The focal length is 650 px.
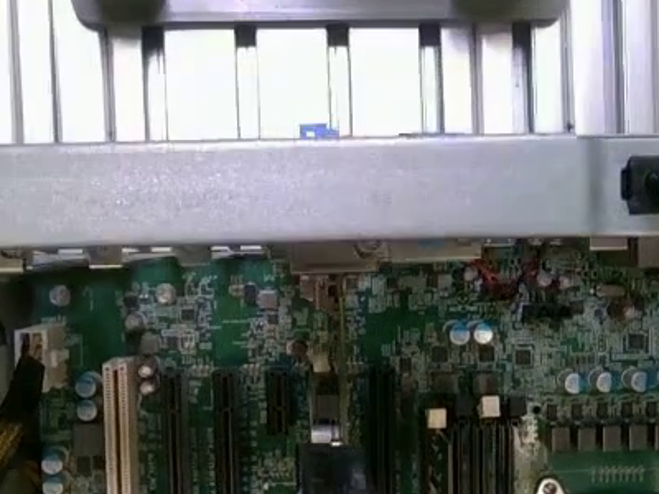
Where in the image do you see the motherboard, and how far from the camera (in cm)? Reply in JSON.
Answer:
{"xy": [252, 343], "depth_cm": 25.3}

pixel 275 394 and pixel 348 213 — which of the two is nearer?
pixel 348 213

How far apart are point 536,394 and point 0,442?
0.20m

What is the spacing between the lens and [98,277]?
0.25 meters

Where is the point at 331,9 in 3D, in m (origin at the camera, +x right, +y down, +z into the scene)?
(0.001, -0.099, 0.273)

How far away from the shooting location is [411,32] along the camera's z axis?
27.9 cm

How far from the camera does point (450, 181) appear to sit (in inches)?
4.19

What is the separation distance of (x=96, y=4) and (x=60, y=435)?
175 millimetres

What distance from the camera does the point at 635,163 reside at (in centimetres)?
10.9

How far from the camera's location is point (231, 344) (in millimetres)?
252

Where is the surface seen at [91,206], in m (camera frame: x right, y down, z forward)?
(-0.038, -0.006, 0.102)

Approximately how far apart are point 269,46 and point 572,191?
0.19m

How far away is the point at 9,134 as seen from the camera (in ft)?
0.87

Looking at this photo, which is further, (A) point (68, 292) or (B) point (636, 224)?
(A) point (68, 292)

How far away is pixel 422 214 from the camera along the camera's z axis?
0.348 feet

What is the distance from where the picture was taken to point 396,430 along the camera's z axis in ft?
0.85

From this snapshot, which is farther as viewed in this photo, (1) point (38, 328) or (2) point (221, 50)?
(2) point (221, 50)

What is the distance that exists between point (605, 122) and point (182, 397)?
20.9 centimetres
